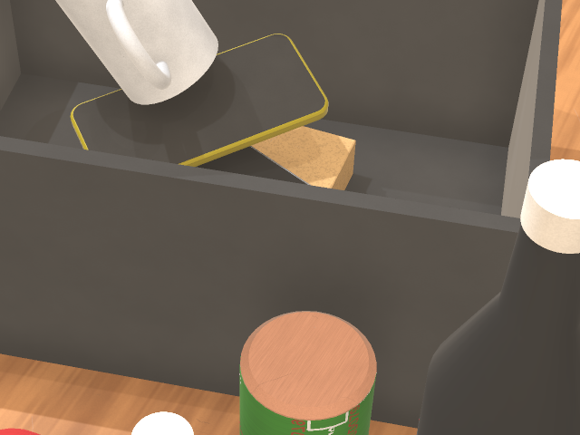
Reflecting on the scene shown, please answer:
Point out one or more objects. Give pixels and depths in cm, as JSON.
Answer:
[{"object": "phone", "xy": [210, 109], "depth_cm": 80.5}]

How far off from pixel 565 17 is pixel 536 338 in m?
0.591

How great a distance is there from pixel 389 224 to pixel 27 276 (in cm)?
21.3

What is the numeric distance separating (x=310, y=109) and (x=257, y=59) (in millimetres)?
54

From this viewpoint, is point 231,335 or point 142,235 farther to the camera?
point 231,335

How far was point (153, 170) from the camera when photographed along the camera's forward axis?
0.632 metres

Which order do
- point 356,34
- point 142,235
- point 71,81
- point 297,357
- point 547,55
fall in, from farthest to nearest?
point 71,81 > point 356,34 > point 547,55 > point 142,235 > point 297,357

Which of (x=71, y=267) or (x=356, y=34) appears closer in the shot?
(x=71, y=267)

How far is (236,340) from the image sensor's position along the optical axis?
27.94 inches

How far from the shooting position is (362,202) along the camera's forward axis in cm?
62.1

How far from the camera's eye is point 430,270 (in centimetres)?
64.0

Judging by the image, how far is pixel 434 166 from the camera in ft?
2.905

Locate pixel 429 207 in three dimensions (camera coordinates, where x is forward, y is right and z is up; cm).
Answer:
(61.9, 6.8, 0.5)

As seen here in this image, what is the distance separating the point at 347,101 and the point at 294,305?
0.850 feet

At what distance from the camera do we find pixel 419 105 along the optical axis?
0.890m

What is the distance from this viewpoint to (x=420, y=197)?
2.833 ft

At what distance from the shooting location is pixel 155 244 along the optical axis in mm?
666

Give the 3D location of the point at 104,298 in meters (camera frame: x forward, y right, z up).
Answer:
(0.706, -0.103, -0.045)
